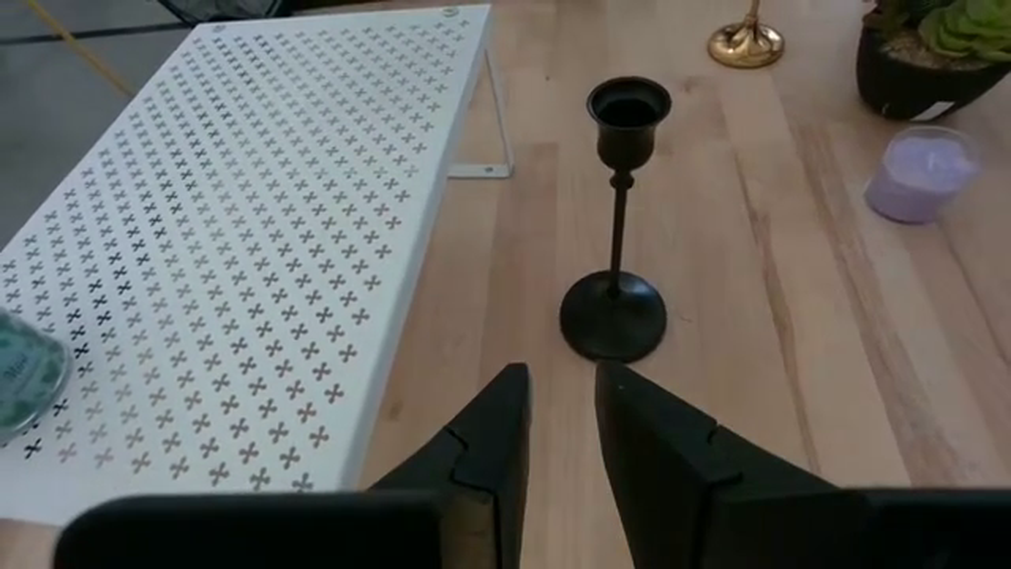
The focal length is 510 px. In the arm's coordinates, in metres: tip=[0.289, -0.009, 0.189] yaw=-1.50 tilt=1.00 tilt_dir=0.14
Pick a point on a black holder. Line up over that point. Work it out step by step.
Black holder: at (612, 316)
Going straight down, the gripper lands at: (572, 552)
Gap right in the image ≈ 0.034 m
Gap up in the image ≈ 0.133 m
Image right, in the arm's axes = (cos(yaw), sin(yaw)) = (cos(-1.50), sin(-1.50)) = (0.071, -0.997)
Image up, in the arm's axes = (-sin(yaw), cos(yaw)) = (0.997, 0.071)
Move = gap right × image right + gap up × image up = 0.034 × (0.071, -0.997) + 0.133 × (0.997, 0.071) = (0.135, -0.024) m
New position = tip + move = (0.289, -0.009) + (0.135, -0.024) = (0.424, -0.033) m
Distance to move = √(0.135² + (-0.024)²) = 0.137 m
Already lined up (within 0.02 m)? 0.137 ≥ 0.02, so no
